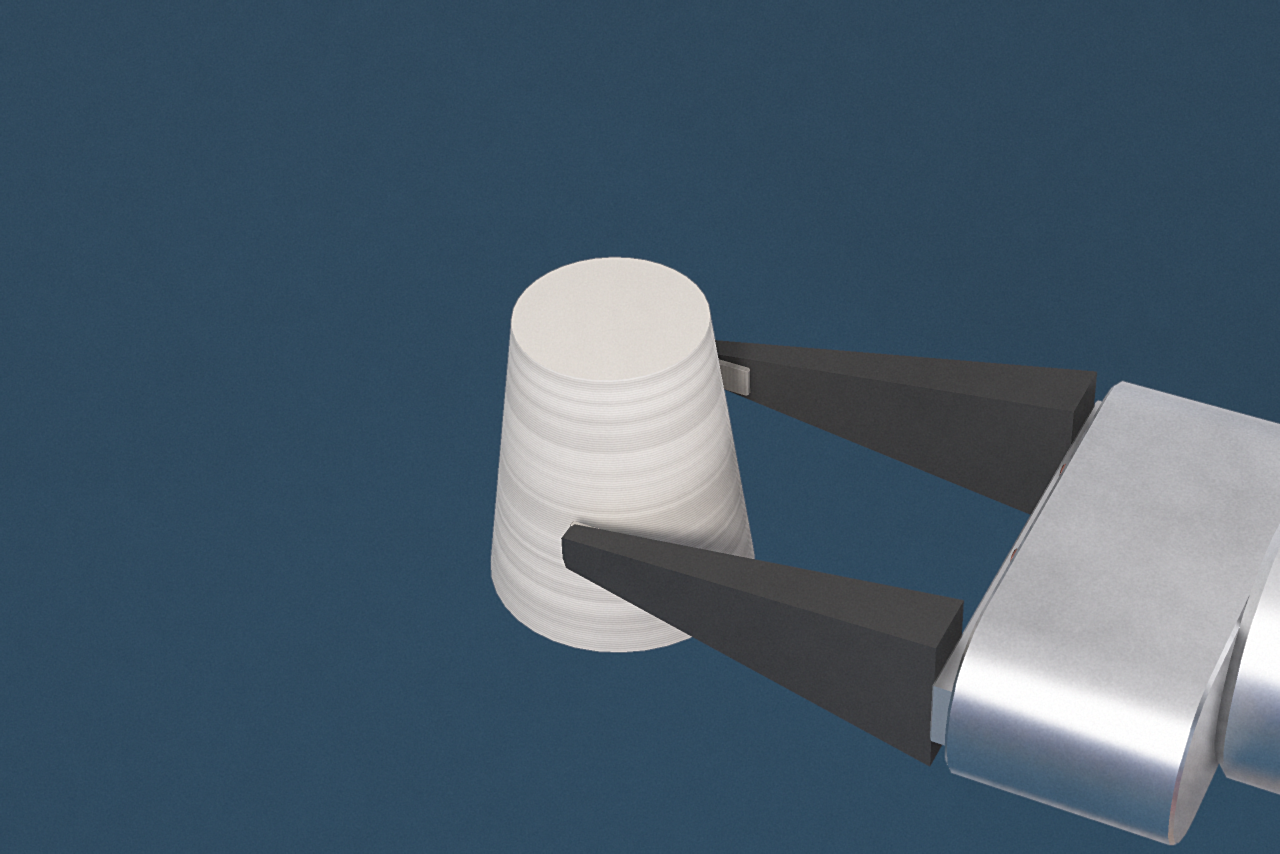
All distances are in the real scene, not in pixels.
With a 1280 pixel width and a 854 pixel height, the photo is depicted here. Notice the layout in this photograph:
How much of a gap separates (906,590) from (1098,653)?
5.0 cm

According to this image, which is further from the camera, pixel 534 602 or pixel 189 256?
pixel 189 256

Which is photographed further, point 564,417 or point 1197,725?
point 564,417

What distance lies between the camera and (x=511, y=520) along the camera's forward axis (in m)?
0.741

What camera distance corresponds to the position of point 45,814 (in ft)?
7.308

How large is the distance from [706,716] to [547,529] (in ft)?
5.305

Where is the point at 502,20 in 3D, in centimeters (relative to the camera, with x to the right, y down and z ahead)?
(-15.2, -44.9, 313.7)

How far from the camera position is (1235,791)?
2286 millimetres

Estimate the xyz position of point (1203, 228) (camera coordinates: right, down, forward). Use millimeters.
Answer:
(571, -201, 2878)

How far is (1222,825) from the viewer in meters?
2.258

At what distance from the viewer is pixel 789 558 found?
248.1cm

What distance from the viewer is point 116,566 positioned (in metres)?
2.446

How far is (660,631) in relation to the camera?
743 mm

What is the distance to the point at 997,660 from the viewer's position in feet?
2.136

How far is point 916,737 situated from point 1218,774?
1.685m

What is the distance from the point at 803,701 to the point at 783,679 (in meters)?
1.667

